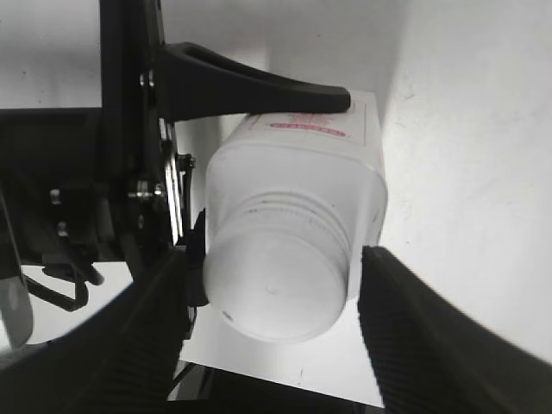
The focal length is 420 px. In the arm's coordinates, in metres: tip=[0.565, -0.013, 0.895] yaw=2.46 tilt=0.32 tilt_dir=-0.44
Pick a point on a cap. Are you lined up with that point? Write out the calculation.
Cap: pixel (280, 288)
Going straight down, the gripper lands at: (273, 280)
Error right in the image ≈ 0.004 m
Error up in the image ≈ 0.002 m
Image right, in the arm's axes = (cos(yaw), sin(yaw)) = (cos(2.46), sin(2.46)) = (-0.777, 0.630)
Image up, in the arm's axes = (-sin(yaw), cos(yaw)) = (-0.630, -0.777)
Move = error right × image right + error up × image up = 0.004 × (-0.777, 0.630) + 0.002 × (-0.630, -0.777) = (-0.004, 0.001) m
Target = tip + move = (0.565, -0.013) + (-0.004, 0.001) = (0.561, -0.012) m
Length of the move = √((-0.004)² + 0.001²) = 0.004 m
Lined up (within 0.02 m)? 0.004 < 0.02, so yes
